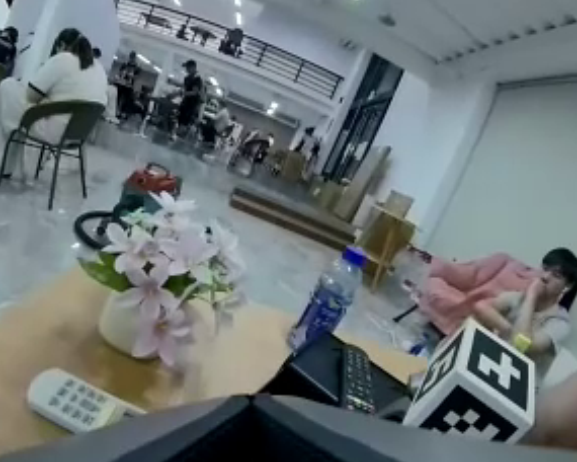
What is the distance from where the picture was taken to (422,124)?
3.983 m

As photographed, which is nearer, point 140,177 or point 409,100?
point 140,177

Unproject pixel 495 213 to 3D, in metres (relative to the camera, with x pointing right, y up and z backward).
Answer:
(1.925, 0.174, -2.653)

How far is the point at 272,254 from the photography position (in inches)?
100.19

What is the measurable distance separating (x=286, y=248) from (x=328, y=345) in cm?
241.5

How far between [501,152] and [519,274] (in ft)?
4.583

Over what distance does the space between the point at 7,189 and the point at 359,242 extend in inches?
117.97

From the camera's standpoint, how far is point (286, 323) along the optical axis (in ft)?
2.013

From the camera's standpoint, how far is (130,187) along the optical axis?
1.464 metres

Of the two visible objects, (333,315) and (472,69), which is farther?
(472,69)

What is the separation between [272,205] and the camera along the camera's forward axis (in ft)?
12.648

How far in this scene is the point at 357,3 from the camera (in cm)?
316.3

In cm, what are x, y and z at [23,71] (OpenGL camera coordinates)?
(-357.3, 230.3, -306.8)

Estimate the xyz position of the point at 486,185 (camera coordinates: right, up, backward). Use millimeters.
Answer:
(1978, 463, -2850)

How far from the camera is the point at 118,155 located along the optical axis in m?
3.656

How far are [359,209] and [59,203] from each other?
3.840 metres

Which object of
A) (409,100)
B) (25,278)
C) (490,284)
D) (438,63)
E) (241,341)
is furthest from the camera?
(409,100)

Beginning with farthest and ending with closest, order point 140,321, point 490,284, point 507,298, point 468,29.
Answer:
point 468,29
point 490,284
point 507,298
point 140,321

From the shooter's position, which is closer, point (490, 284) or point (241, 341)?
point (241, 341)

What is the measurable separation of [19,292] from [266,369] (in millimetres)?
1000

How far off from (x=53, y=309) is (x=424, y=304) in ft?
7.209

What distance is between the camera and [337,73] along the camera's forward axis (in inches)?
204.05

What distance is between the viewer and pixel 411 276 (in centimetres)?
280.6
